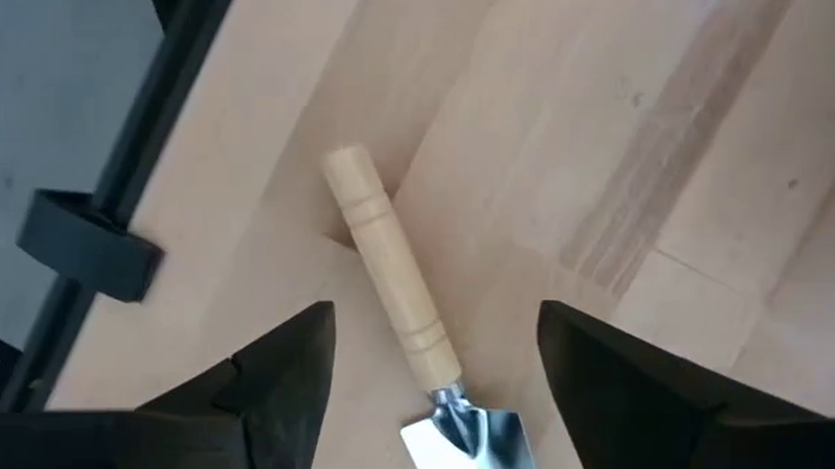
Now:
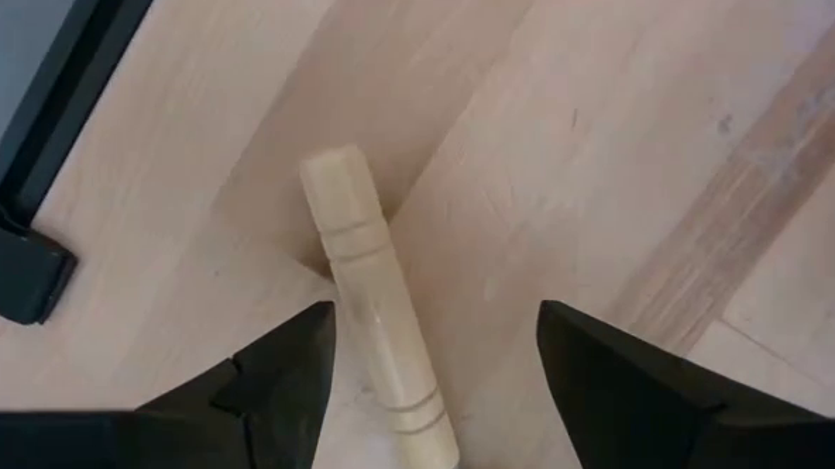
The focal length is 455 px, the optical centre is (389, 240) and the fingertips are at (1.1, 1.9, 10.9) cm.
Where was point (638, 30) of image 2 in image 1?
[561, 35]
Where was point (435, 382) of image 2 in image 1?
[435, 311]
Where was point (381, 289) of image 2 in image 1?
[388, 243]
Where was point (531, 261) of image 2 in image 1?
[502, 218]
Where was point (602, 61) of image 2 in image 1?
[538, 61]
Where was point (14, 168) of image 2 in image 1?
[112, 192]
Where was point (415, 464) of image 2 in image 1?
[425, 375]
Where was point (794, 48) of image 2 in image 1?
[680, 38]
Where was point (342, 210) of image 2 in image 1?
[354, 188]
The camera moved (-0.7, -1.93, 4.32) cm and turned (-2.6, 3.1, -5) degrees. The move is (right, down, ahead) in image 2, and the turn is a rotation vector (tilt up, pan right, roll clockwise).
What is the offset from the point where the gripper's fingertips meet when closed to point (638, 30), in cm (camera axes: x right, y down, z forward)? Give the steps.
Same point in image 1: (561, 35)
Lens distortion: small
Without the rotation = (561, 35) rotated by (2.6, -3.1, 5) degrees = (555, 29)
Parallax in x = 555 - 638 = -83 px
Pixels from centre = 555 - 389 = 166 px
Depth = (focal length * move right - pixels from centre * move ahead) / parallax = (455 * (-0.7) - 166 * 4.32) / (-83) = (-318.5 - 717.12) / (-83) = -1035.62 / (-83) = 12.5 cm
Right of the camera = (x - centre x) * depth / focal length = (638 - 389) * 12.5 / 455 = 6.8 cm
Down from the camera = (y - centre y) * depth / focal length = (30 - 240) * 12.5 / 455 = -5.8 cm
From the fingertips = (right, down, depth) - fingertips = (6.8, -5.8, 12.5) - (1.1, 1.9, 10.9) = (5.7, -7.7, 1.6) cm
Would the fingertips close on that exact spot? no
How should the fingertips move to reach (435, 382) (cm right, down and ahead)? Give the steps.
Same point in image 1: (435, 311)
Lens distortion: small
Without the rotation = (435, 311) rotated by (2.6, -3.1, 5) degrees = (405, 292)
Parallax in y = 292 - 382 = -90 px
Pixels from centre = 292 - 240 = 52 px
Depth = (focal length * move down - pixels from centre * move ahead) / parallax = (455 * (-1.93) - 52 * 4.32) / (-90) = (-878.15 - 224.64) / (-90) = -1102.79 / (-90) = 12.3 cm
Right of the camera = (x - centre x) * depth / focal length = (435 - 389) * 12.3 / 455 = 1.2 cm
Down from the camera = (y - centre y) * depth / focal length = (382 - 240) * 12.3 / 455 = 3.8 cm
From the fingertips = (right, down, depth) - fingertips = (1.2, 3.8, 12.3) - (1.1, 1.9, 10.9) = (0.1, 1.9, 1.4) cm
Would the fingertips close on that exact spot? no
